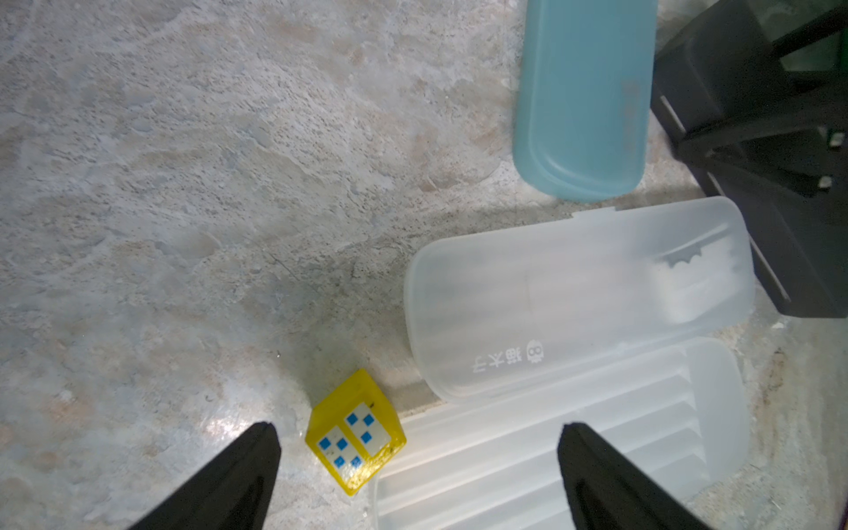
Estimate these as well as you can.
(1) What about the blue case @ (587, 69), within 10 centimetres of the jaw tips? Yes or no?
Solution: No.
(2) hmm, the yellow cube... left of my hand or right?
Solution: Left.
(3) Looking down the gripper's axis, how far ahead of the tips is the yellow cube?
Solution: Around 1.3 centimetres.
